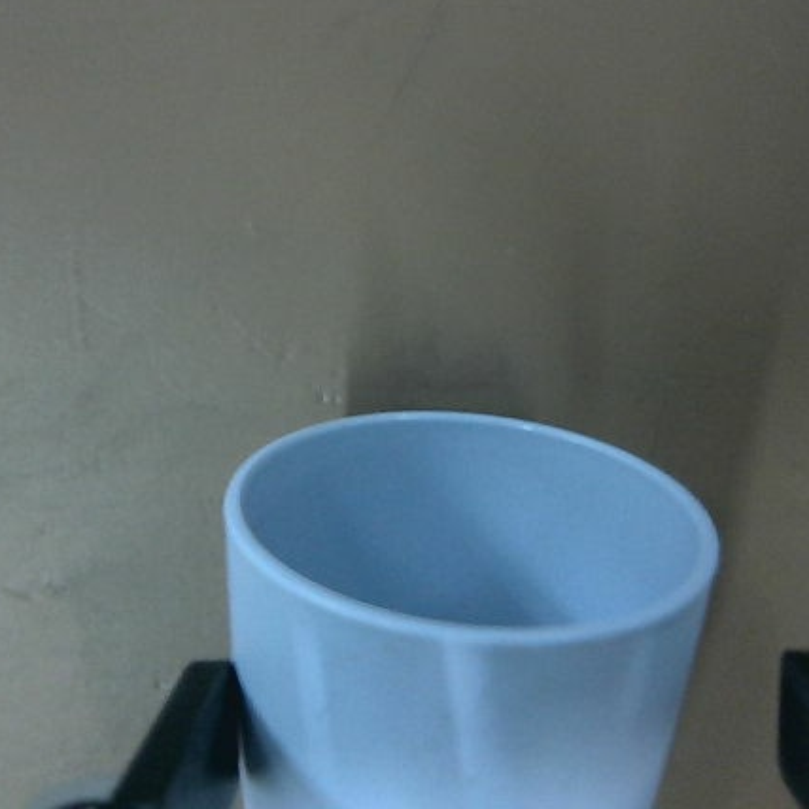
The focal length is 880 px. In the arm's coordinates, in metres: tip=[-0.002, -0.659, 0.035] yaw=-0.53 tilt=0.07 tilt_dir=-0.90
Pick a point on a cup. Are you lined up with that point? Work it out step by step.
Cup: pixel (467, 592)
Where the gripper would land: (491, 632)
Gap right in the image ≈ -0.005 m
Gap up in the image ≈ 0.008 m
Image right, in the arm's axes = (cos(yaw), sin(yaw)) = (cos(-0.53), sin(-0.53)) = (0.863, -0.506)
Image up, in the arm's axes = (-sin(yaw), cos(yaw)) = (0.506, 0.863)
Move = gap right × image right + gap up × image up = -0.005 × (0.863, -0.506) + 0.008 × (0.506, 0.863) = (0.000, 0.009) m
New position = tip + move = (-0.002, -0.659) + (0.000, 0.009) = (-0.002, -0.650) m
Length of the move = √(0.000² + 0.009²) = 0.009 m
Lined up (within 0.02 m)? 0.009 < 0.02, so yes
